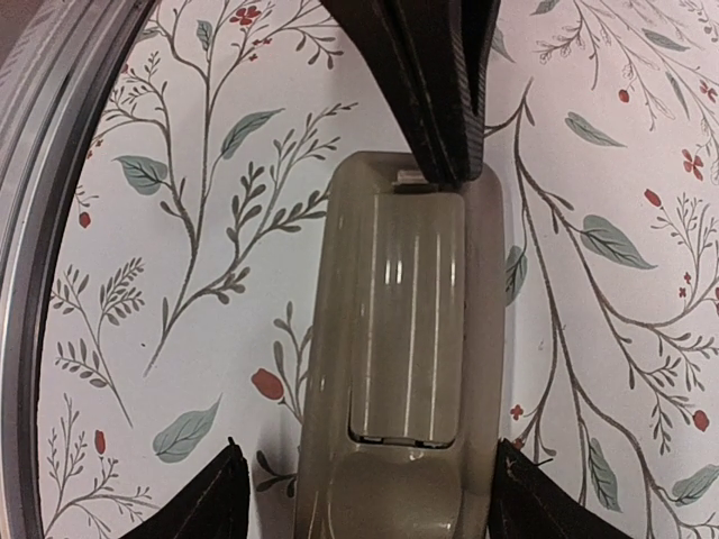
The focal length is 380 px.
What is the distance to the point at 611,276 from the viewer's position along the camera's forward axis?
10.6 cm

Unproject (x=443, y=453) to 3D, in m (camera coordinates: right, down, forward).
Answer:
(0.018, 0.040, 0.075)

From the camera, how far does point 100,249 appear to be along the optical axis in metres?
0.124

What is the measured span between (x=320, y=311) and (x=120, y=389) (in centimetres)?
8.0

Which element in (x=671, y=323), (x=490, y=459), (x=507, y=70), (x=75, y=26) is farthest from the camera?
(x=75, y=26)

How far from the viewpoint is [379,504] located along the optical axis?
0.240 feet

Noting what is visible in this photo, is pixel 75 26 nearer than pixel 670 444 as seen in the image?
No

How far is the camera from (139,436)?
4.08 inches

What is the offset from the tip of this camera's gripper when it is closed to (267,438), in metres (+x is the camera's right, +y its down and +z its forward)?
(-0.028, -0.002, 0.008)

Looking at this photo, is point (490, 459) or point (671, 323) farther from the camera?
point (671, 323)

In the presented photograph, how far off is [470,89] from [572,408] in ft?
0.305

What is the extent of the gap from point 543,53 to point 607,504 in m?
0.173

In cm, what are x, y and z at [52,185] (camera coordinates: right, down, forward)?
(-14.9, -3.9, 14.0)

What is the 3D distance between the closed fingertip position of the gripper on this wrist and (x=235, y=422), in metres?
0.040

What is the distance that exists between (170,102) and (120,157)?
32 mm

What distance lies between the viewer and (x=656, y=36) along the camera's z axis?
0.451 ft

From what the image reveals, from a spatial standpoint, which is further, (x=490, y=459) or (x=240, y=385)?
(x=240, y=385)

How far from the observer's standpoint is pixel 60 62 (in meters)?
0.167

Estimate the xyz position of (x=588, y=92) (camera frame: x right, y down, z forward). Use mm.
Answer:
(93, -72, 127)

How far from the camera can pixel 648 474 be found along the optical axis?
8.7 centimetres

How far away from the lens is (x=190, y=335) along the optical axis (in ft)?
0.367

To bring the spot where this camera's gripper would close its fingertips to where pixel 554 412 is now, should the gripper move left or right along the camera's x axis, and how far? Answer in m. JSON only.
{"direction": "right", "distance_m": 0.055}

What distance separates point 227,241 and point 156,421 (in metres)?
0.064

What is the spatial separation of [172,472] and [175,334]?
4.6 cm

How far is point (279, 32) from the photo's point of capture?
0.485 feet

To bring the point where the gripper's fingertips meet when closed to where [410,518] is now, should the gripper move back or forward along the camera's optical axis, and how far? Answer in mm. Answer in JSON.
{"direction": "back", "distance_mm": 21}

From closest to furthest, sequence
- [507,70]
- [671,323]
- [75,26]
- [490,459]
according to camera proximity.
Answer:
[490,459] < [671,323] < [507,70] < [75,26]
